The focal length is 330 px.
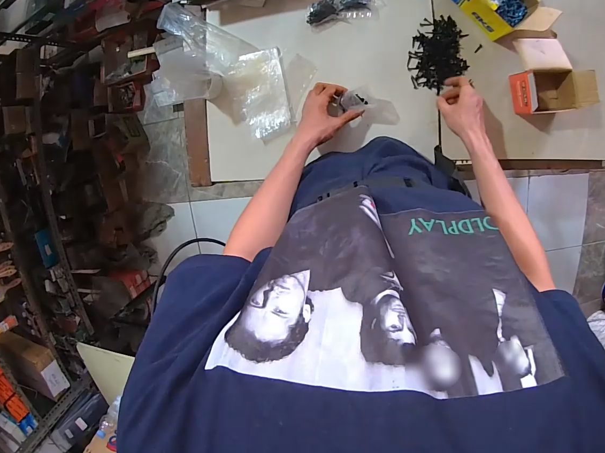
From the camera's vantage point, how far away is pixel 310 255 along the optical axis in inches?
10.52

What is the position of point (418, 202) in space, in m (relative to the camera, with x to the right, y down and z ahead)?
(0.116, -0.024, 0.317)

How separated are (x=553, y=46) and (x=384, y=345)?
651mm

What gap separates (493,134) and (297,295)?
1.824 feet

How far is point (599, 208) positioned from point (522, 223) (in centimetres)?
152.6

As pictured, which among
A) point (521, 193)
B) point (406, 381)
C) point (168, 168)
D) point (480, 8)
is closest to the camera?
point (406, 381)

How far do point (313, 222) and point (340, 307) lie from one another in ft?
0.334

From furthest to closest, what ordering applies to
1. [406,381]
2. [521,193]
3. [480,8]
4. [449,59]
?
[521,193]
[449,59]
[480,8]
[406,381]

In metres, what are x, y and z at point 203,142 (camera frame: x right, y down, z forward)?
(-0.213, -0.173, 0.661)

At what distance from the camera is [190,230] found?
156.2 centimetres

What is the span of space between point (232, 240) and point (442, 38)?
0.529m

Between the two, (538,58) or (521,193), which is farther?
(521,193)

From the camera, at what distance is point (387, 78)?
0.566 metres

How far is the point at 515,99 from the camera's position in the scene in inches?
20.29

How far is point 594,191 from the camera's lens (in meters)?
1.173

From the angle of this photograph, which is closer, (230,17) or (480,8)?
(480,8)

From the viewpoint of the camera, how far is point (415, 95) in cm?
56.5

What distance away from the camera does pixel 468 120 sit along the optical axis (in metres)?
0.449

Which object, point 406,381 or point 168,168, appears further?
point 168,168

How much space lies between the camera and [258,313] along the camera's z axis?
219 millimetres

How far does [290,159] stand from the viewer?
49.4 centimetres

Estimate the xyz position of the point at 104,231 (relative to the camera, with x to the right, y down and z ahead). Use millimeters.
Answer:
(-1073, 49, 1545)

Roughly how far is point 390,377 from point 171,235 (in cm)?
158.4
